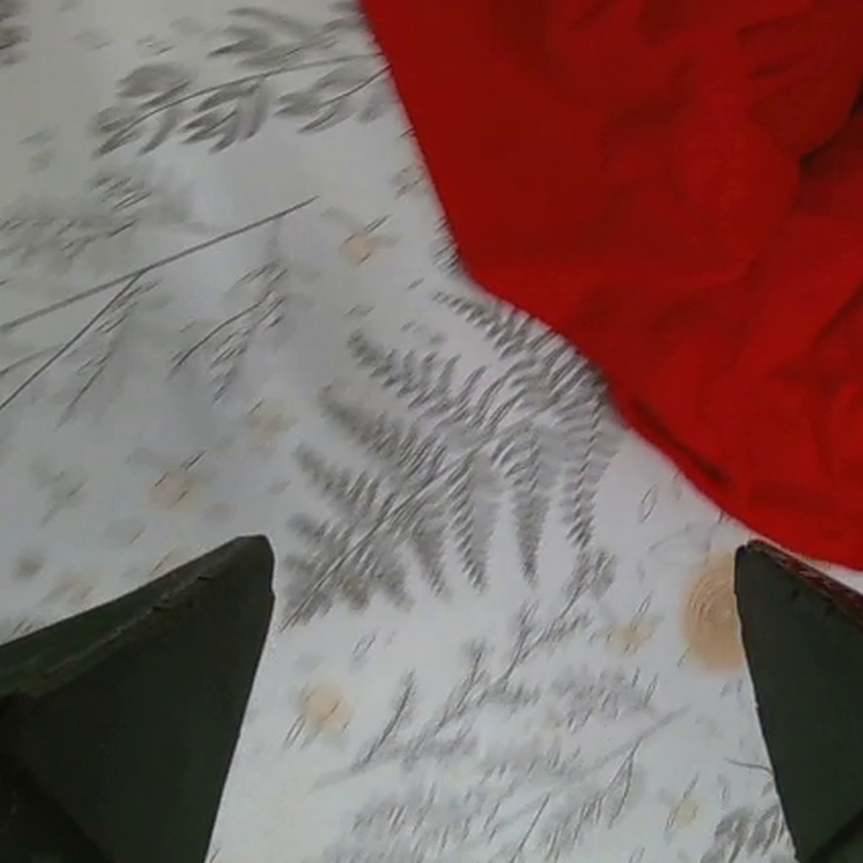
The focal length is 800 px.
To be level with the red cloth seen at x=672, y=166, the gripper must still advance 12.9 cm.
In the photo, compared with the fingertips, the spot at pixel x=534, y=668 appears lower.
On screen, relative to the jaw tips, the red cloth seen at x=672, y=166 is higher.
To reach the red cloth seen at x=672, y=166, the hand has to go right.
